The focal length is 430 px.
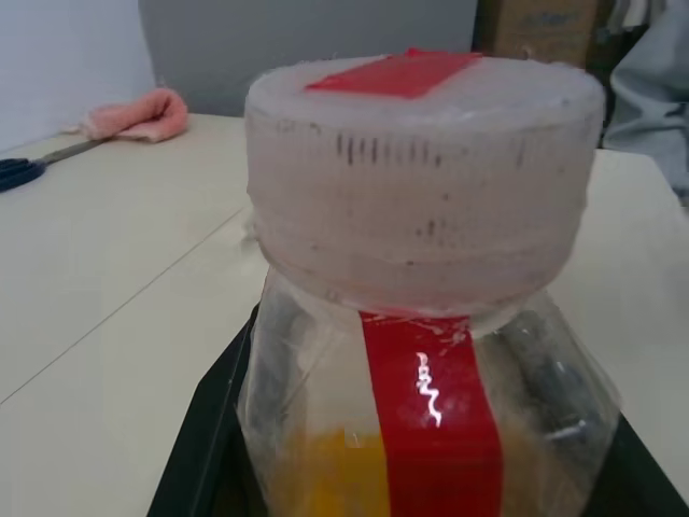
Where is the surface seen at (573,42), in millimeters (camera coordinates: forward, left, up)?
(861, -470, 454)

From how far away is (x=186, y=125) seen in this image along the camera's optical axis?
2.147ft

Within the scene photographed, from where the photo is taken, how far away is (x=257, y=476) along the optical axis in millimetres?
62

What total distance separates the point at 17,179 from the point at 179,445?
0.523 m

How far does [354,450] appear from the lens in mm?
58

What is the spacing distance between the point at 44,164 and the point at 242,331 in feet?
1.822

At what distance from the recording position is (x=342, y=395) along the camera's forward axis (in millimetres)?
65

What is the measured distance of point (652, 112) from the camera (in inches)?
31.38

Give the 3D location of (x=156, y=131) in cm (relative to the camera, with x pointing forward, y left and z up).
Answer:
(57.1, 25.5, 17.7)

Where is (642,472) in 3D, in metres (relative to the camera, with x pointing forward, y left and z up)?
(0.061, -0.043, -0.030)

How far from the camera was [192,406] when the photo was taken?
0.065m

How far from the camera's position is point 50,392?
223mm

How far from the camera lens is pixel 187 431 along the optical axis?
0.061m

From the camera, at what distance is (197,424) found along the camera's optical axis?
2.42 inches
